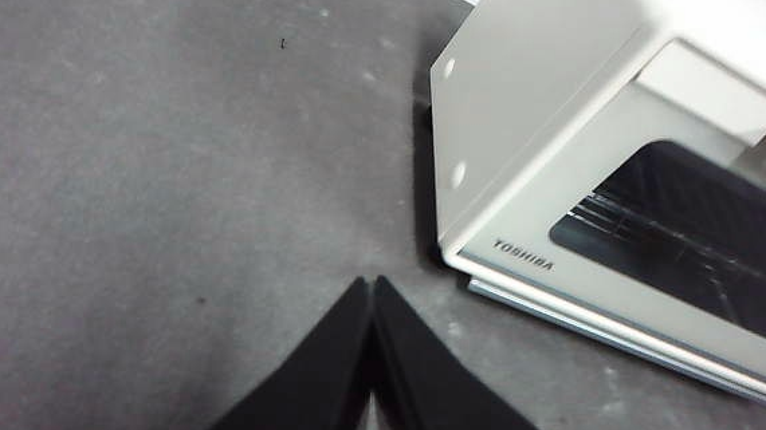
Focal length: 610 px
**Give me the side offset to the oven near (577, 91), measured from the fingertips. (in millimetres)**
right 98 mm

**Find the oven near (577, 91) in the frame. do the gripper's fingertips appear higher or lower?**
lower

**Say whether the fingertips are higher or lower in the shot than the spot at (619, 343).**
higher

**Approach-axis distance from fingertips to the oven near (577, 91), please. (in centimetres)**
18.0 cm

